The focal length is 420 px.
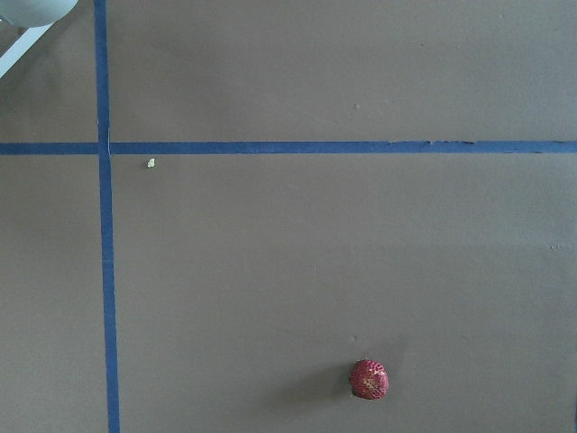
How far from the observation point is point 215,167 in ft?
1.122

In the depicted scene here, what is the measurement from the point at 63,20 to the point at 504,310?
43.0 centimetres

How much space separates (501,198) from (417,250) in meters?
0.080

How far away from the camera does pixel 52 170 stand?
13.50 inches

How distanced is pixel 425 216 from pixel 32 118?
12.99 inches

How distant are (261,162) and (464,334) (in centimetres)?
22.0

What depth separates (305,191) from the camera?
0.343m

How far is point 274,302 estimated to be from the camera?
34.9 centimetres

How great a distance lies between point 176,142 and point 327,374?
230 mm

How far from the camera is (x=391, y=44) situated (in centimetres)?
33.4

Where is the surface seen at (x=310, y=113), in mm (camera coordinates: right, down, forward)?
(17, -85, 338)

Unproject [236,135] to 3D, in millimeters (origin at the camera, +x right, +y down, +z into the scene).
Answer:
(-42, -67, 340)

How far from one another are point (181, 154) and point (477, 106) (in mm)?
242

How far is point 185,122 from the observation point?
1.115 feet

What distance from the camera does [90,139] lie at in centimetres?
34.1

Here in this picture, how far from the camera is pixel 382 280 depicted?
34.7 cm

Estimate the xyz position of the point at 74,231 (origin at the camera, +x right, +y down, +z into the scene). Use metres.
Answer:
(-0.177, 0.010, 0.346)

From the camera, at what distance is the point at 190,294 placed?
0.350m
